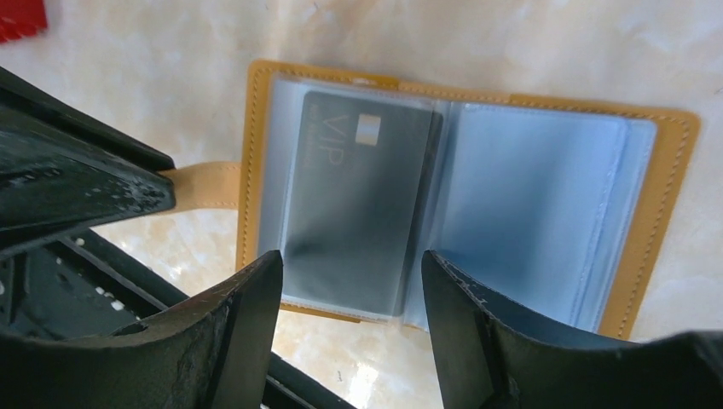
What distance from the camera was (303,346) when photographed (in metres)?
0.194

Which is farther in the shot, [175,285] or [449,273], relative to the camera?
[175,285]

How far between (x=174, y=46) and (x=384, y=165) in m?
0.138

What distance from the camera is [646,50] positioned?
120 millimetres

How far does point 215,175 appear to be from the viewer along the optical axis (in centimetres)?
15.1

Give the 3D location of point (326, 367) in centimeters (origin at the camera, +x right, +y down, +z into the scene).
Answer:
(-1.9, 8.3, 19.1)

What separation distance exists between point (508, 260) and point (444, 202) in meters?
0.032

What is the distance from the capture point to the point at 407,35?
0.148 meters

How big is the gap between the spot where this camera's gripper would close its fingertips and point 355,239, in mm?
8

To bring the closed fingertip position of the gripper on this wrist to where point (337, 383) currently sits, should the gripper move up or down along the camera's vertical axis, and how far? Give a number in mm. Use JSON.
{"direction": "down", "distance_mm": 70}

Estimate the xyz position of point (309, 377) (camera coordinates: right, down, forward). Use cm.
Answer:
(-2.8, 9.1, 19.5)

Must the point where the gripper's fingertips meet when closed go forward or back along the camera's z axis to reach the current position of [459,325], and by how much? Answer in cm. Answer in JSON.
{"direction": "back", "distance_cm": 5.3}

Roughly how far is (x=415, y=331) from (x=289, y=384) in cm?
8.7

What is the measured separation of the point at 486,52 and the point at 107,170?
0.459ft

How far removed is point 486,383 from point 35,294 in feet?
1.131

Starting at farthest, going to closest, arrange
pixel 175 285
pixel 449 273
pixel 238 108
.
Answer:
pixel 175 285
pixel 238 108
pixel 449 273

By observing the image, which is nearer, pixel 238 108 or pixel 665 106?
pixel 665 106

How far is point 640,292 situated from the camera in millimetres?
131

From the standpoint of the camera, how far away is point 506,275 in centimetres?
14.0

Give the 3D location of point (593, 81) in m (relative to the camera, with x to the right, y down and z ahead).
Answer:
(0.081, -0.044, 0.127)

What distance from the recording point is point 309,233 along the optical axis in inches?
5.97

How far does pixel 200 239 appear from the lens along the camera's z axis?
0.209 m

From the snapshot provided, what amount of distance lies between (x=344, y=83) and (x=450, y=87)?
1.65 inches

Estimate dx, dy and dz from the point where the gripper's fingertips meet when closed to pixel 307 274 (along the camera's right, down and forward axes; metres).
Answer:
(-0.019, 0.008, 0.007)

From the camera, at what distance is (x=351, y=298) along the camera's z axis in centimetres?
15.6

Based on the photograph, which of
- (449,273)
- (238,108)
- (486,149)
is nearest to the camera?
(449,273)

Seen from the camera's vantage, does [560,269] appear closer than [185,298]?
Yes
